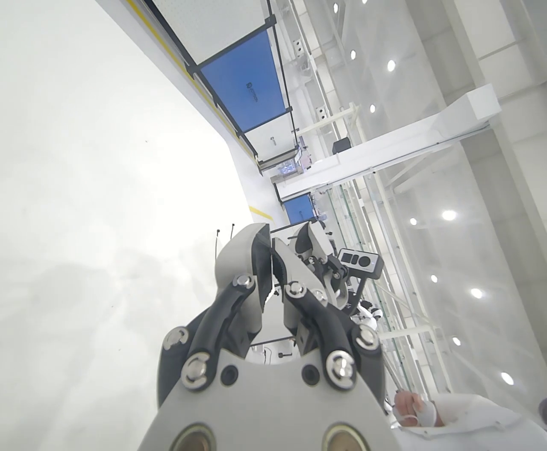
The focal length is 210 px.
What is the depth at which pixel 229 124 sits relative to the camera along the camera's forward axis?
97.28 inches

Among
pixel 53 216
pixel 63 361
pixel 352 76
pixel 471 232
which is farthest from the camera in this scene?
pixel 352 76

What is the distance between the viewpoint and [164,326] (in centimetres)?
22.4

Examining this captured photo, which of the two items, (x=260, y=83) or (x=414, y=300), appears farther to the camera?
(x=414, y=300)

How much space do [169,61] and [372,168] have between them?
3.07 metres

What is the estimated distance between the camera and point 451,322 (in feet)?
11.77

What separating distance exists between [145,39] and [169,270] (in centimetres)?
171.8

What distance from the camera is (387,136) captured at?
2858mm

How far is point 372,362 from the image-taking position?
6.3 cm

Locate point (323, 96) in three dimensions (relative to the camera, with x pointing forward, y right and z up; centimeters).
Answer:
(431.5, 122.8, 320.2)

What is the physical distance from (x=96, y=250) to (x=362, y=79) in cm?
511.5

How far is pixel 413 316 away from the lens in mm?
4541

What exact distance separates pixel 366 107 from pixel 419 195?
79.91 inches

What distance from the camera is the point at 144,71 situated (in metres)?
0.34

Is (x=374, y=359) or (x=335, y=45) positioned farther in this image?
(x=335, y=45)

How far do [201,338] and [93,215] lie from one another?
201 mm

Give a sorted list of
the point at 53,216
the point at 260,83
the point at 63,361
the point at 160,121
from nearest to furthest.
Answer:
the point at 63,361 < the point at 53,216 < the point at 160,121 < the point at 260,83

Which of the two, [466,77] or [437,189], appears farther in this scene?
[437,189]

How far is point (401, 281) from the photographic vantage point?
451.0cm

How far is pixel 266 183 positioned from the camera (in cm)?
387.0

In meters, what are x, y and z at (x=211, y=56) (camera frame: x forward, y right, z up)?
(1.586, -0.484, 1.524)

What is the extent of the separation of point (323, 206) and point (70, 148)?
17.033ft

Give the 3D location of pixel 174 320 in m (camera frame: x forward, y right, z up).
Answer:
(0.240, -0.119, -0.104)
